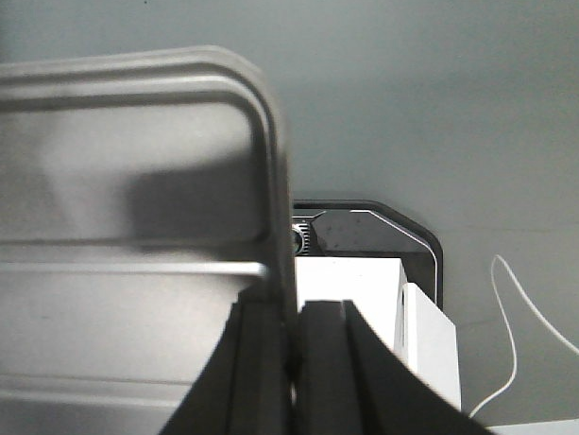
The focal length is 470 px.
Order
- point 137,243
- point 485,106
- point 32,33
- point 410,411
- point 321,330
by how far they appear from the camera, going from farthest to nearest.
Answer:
point 32,33, point 485,106, point 137,243, point 321,330, point 410,411

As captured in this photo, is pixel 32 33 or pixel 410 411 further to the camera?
pixel 32 33

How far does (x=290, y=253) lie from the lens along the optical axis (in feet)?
0.435

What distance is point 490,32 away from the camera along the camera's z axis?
87.2 cm

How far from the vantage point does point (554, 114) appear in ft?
2.997

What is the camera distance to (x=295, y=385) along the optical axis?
9.8cm

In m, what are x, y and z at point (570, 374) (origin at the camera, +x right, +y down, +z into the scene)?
(0.760, 0.425, 1.289)

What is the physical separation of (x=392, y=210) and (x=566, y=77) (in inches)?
16.76

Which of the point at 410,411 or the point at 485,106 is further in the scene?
the point at 485,106

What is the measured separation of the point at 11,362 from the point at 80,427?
0.123 feet

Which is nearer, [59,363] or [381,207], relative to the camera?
[59,363]

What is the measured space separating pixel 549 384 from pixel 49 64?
4.877 feet

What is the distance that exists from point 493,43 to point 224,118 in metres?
0.899

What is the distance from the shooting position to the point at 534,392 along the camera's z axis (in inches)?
51.87

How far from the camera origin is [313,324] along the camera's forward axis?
111 millimetres

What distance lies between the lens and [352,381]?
9.5cm

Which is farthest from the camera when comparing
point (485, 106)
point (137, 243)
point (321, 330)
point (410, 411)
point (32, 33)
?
point (32, 33)

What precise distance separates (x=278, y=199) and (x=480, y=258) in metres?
0.994

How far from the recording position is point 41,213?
0.148 metres

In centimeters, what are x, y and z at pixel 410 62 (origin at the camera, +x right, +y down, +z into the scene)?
(23.3, -29.8, 89.9)

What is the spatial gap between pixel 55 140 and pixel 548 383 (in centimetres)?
146.6

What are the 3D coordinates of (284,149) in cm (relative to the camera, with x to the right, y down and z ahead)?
(-0.1, -1.8, 12.5)

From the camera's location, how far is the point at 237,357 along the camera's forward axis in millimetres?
99
